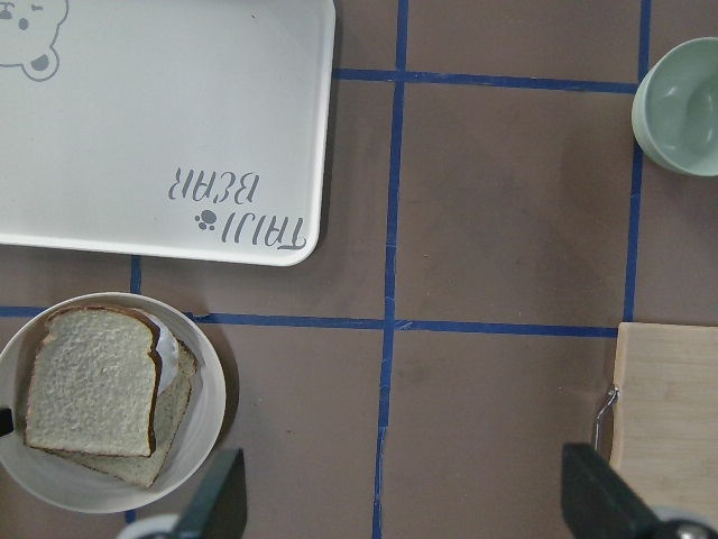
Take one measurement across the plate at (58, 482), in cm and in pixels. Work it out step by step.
Actual size ~ 20.6 cm
Edge pixels: (112, 293), (112, 511)
Apparent size = 511 - 293 = 218 px
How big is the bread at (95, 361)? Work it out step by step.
Actual size ~ 13.4 cm
Edge pixels: (88, 452), (101, 305)
Apparent size = sqrt((101 - 88)**2 + (452 - 305)**2) = 148 px
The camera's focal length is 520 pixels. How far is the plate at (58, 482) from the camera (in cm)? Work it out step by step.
Depth = focal length * actual size / apparent size = 520 * 20.6 / 218 = 49.1 cm
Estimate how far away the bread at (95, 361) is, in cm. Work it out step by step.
Depth = focal length * actual size / apparent size = 520 * 13.4 / 148 = 47.1 cm
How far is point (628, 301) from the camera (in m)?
0.51
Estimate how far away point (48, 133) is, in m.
0.49
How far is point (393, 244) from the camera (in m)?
0.50
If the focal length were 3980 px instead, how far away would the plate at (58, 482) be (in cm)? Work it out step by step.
Depth = focal length * actual size / apparent size = 3980 * 20.6 / 218 = 376.1 cm
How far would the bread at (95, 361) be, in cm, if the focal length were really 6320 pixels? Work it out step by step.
Depth = focal length * actual size / apparent size = 6320 * 13.4 / 148 = 572.2 cm
